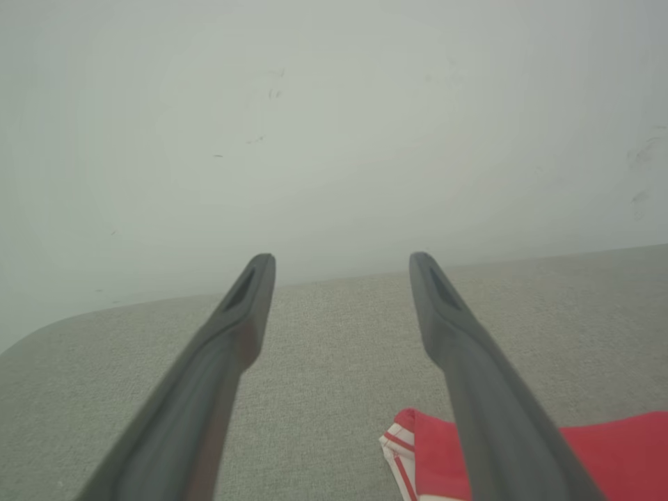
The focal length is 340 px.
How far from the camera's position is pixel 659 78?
578 mm

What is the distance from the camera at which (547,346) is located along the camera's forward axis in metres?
0.311

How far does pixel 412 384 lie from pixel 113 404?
10.16 inches

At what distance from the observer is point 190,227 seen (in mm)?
623

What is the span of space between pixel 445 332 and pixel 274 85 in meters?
0.551

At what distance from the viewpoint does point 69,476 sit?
0.806 feet

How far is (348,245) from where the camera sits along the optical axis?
659 millimetres

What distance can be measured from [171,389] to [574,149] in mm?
783

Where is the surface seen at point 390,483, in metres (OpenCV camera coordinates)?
(0.036, 0.150, 0.219)

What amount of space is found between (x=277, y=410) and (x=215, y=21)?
0.530 meters

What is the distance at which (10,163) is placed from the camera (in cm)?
55.5

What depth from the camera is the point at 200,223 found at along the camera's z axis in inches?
24.43

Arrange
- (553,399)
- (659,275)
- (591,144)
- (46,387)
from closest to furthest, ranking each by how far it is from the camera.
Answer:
1. (553,399)
2. (46,387)
3. (659,275)
4. (591,144)

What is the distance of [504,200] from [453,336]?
26.37 inches

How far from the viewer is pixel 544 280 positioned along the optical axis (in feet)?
1.410

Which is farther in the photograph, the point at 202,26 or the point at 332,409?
the point at 202,26

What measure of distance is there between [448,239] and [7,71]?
0.779 metres

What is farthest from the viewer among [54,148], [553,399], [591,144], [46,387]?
[591,144]

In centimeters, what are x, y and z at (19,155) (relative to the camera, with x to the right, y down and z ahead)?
(-50.4, -15.2, 55.2)

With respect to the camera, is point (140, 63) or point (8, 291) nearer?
point (140, 63)

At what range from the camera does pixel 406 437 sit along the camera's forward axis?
231mm

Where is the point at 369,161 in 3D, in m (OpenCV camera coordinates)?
(0.062, -0.158, 0.596)

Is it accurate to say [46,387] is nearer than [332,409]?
No
